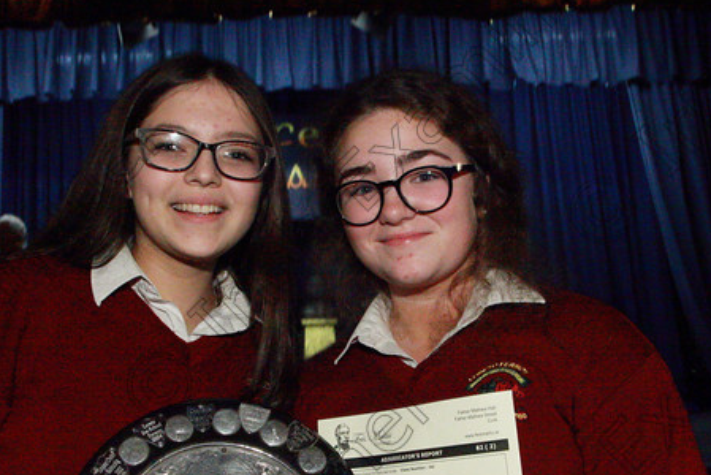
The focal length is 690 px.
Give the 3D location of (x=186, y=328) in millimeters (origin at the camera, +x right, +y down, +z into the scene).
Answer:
(-327, 179, 1362)

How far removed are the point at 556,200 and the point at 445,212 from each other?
15.2ft

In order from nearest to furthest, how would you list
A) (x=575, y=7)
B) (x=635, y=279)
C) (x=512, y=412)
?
1. (x=512, y=412)
2. (x=575, y=7)
3. (x=635, y=279)

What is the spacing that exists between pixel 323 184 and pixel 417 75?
1.00 feet

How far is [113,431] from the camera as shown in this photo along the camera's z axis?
1184 millimetres

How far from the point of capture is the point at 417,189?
1285mm

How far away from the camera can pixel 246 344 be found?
1.42 meters

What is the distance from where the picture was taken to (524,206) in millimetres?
1463

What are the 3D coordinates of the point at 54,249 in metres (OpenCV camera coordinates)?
(-0.58, 0.03, 1.39)

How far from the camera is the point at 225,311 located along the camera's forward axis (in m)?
1.43

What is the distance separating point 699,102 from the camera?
4.51m

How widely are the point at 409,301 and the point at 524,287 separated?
0.78ft

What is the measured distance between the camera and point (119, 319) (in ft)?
4.27

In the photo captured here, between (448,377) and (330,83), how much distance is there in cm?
491

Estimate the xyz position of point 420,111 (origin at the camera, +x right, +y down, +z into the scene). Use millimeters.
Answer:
(126, -238, 1345)

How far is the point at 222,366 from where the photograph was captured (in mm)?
1338

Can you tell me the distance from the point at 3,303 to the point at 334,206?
2.11 feet

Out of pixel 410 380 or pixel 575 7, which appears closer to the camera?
pixel 410 380

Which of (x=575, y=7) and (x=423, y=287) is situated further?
(x=575, y=7)

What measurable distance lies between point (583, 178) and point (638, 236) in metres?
0.64

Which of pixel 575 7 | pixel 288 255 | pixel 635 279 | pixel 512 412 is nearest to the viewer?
pixel 512 412

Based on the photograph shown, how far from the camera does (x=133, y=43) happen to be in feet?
20.4

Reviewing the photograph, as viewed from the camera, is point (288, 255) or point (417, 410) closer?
point (417, 410)
